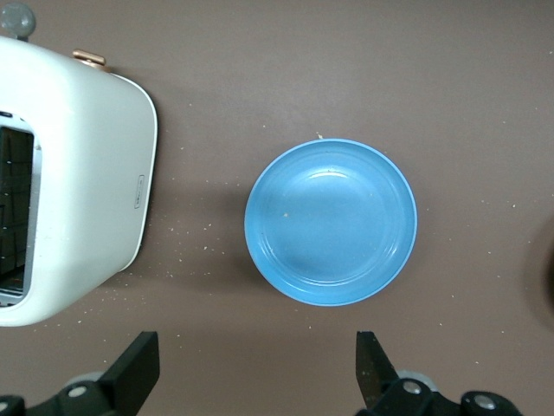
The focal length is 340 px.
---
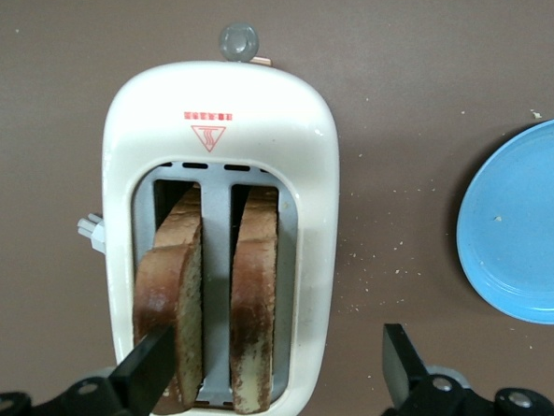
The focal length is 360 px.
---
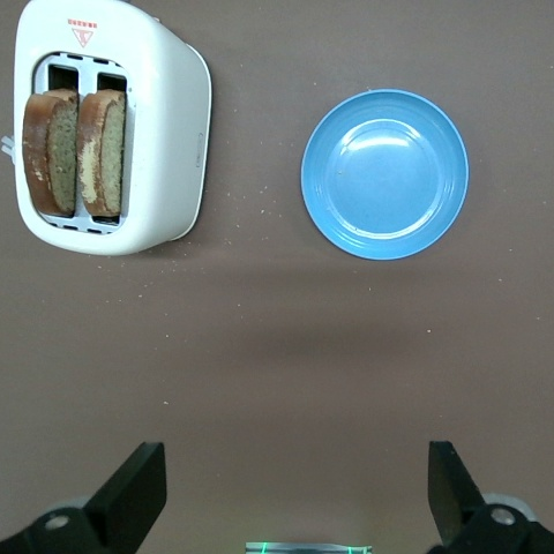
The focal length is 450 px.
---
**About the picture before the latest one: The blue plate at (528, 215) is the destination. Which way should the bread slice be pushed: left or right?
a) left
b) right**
b)

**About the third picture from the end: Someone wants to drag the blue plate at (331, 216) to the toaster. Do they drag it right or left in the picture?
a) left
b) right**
a)

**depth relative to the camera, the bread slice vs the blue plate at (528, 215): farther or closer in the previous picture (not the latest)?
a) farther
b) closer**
b)

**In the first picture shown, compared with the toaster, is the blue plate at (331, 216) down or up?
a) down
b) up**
a)

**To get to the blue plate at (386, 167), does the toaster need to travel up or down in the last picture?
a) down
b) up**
a)

